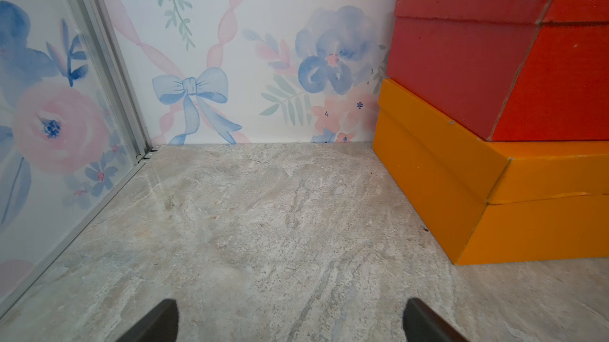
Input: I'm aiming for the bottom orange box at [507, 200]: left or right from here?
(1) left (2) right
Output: 2
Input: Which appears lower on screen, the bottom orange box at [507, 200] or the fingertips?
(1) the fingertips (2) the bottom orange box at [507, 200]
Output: 1
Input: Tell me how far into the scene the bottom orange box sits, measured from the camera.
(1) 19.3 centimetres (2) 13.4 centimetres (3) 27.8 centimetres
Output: 1
